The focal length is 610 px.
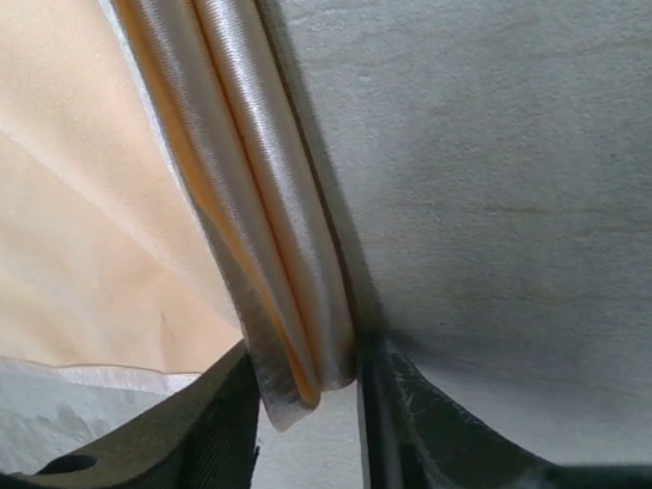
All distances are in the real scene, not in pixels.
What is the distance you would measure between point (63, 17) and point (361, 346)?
0.107 metres

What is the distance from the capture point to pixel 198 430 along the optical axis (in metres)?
0.090

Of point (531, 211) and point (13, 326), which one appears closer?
point (531, 211)

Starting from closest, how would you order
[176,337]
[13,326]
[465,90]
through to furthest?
[465,90], [176,337], [13,326]

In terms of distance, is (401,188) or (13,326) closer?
(401,188)

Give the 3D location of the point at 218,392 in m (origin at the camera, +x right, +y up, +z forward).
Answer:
(-0.019, -0.026, 0.106)

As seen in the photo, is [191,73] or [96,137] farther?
[96,137]

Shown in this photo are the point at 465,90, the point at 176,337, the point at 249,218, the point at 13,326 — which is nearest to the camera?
the point at 465,90

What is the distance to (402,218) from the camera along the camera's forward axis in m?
0.130

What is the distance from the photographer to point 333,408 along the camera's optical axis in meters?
0.170

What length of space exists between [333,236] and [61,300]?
0.390 ft

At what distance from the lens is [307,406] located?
15.3cm

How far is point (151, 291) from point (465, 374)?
0.097 meters

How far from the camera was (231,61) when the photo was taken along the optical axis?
0.121 metres

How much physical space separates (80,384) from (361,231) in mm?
153

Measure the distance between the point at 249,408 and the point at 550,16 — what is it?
0.095 meters

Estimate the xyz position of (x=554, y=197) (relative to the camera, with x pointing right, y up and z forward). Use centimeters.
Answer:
(4.3, 0.9, 11.2)

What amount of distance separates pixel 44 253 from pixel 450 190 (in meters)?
0.145

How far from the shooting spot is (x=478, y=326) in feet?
0.438

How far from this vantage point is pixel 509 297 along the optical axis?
0.126m

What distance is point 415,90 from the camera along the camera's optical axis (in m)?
0.115

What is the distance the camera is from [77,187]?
0.579 ft

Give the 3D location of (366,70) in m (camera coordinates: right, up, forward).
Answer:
(0.008, 0.034, 0.118)
